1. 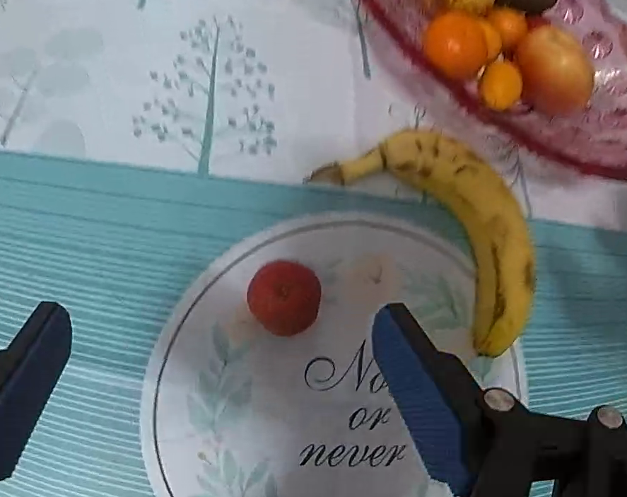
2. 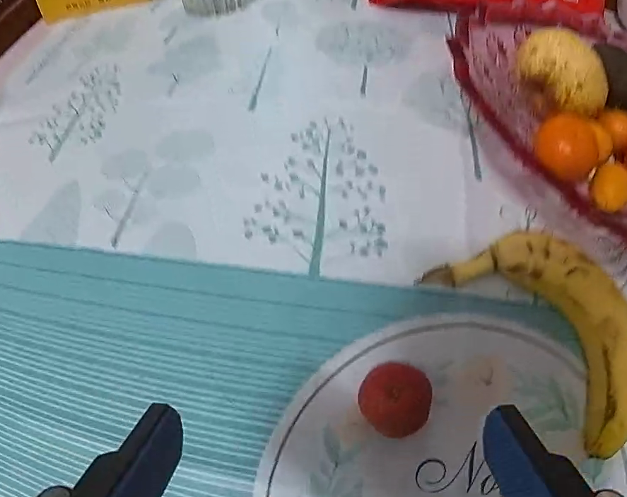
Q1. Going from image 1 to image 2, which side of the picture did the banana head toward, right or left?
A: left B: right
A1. B: right

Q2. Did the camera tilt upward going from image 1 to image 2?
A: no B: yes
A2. B: yes

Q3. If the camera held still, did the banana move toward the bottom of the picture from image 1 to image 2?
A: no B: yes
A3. B: yes

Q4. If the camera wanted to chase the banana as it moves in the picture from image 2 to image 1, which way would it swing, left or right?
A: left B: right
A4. A: left

